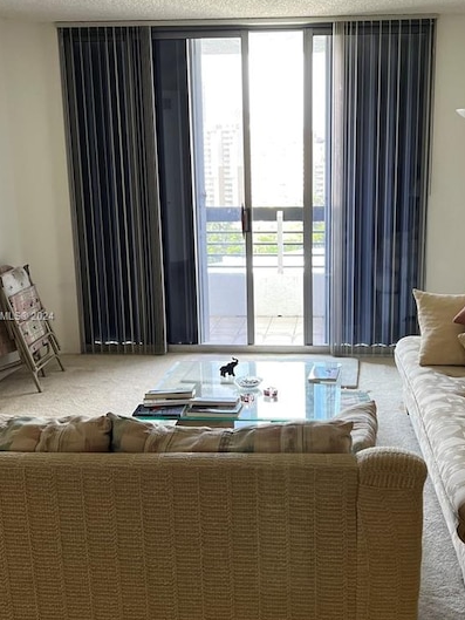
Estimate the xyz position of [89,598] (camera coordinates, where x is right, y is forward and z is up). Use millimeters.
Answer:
(-342, 1807, -693)

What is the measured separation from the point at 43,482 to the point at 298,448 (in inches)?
23.5

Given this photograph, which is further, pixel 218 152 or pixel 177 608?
pixel 218 152

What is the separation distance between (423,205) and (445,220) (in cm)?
22

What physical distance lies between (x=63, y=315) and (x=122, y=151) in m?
1.36

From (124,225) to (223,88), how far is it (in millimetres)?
1236

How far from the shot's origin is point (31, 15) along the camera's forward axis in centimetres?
517

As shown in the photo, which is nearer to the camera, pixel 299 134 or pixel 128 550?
pixel 128 550

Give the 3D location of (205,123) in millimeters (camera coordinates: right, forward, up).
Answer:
(-195, 5515, 1369)

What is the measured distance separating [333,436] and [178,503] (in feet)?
1.29

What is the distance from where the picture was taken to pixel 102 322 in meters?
5.80

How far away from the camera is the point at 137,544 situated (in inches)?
69.3

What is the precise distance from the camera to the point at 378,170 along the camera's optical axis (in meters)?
5.26

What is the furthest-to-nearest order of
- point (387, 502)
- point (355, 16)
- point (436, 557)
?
1. point (355, 16)
2. point (436, 557)
3. point (387, 502)

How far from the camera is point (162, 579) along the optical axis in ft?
5.83

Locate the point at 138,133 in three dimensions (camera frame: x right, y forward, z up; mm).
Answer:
(-674, 5453, 1279)

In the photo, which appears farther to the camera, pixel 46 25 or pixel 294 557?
pixel 46 25

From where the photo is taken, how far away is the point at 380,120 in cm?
518

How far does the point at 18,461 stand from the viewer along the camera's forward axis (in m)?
1.77

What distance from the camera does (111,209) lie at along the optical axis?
5.60 meters

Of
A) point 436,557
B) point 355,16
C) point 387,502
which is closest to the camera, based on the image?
point 387,502

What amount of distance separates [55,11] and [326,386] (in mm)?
3135

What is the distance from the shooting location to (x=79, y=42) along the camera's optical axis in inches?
212
